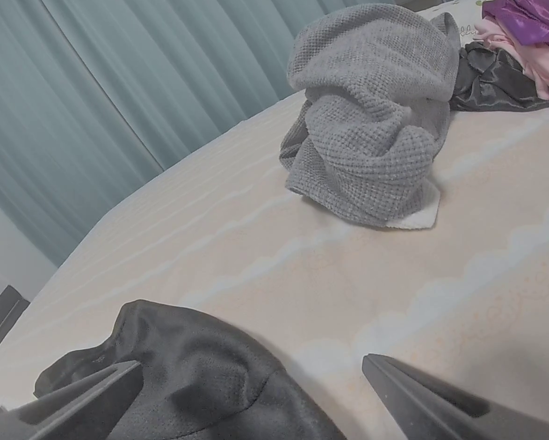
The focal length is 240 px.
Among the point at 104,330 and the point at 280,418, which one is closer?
the point at 280,418

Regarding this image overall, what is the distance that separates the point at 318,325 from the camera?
0.351ft

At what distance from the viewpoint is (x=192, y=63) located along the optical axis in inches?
43.26

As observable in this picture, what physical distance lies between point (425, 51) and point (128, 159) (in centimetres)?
156.2

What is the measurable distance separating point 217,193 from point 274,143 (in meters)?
0.14

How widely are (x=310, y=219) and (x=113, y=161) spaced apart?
5.223ft

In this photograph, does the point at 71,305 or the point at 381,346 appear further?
the point at 71,305

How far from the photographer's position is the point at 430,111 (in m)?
0.17

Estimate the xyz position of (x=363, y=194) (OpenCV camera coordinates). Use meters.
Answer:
(0.048, -0.014, 0.129)

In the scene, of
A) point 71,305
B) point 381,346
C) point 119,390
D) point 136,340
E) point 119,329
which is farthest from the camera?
point 71,305

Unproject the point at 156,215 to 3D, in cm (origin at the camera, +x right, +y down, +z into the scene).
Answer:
(-22.7, -1.3, 43.5)

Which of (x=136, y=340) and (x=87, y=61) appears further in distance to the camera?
(x=87, y=61)

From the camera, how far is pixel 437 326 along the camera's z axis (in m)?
0.08

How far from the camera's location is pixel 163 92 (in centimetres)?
115.7

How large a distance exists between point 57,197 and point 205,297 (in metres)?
2.05

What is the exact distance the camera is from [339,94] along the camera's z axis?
0.486ft

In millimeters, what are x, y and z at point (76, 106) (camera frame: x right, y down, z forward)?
(-1171, -730, 1117)

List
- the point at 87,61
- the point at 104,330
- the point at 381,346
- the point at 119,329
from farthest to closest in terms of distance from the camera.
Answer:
1. the point at 87,61
2. the point at 104,330
3. the point at 119,329
4. the point at 381,346

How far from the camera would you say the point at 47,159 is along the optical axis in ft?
4.13

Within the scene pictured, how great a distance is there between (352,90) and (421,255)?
0.10 metres

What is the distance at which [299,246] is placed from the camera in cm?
16.0

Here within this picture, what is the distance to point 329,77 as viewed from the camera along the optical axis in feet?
0.49

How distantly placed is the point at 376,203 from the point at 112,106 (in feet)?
5.14
